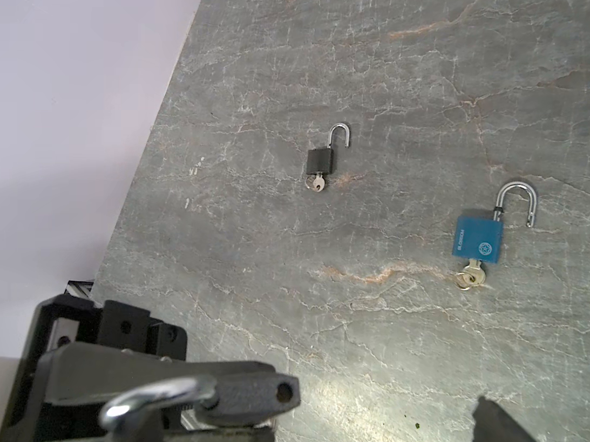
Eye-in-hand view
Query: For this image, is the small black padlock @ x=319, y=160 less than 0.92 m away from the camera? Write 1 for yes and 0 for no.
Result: 1
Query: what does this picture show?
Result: two open padlocks, one blue and one black, with keys in them on a grey stone-look surface, with part of a dark gripper at the lower left.
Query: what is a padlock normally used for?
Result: locking things shut
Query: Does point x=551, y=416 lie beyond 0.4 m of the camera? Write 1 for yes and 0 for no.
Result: 0
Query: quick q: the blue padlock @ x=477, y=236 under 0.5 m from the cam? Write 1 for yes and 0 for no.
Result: 1
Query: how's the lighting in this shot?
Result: it's fairly bright, with a shiny glare on the surface near the bottom.
